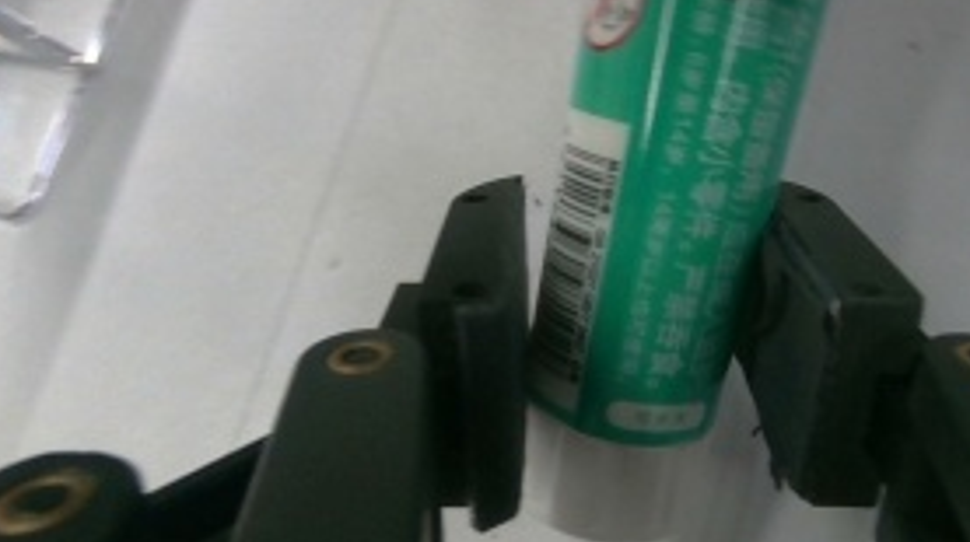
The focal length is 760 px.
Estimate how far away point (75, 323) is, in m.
0.173
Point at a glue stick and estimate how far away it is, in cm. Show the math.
Position in the image: (663, 173)
Edges: (556, 201), (757, 234)
Span in the image = sqrt((757 - 556)^2 + (234 - 201)^2) = 204 px
True span ≈ 2.2 cm
Distance = focal length * true span / span in the image = 760 * 2.2 / 204 = 8.2 cm
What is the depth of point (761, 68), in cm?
7.4
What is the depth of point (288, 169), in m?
0.159
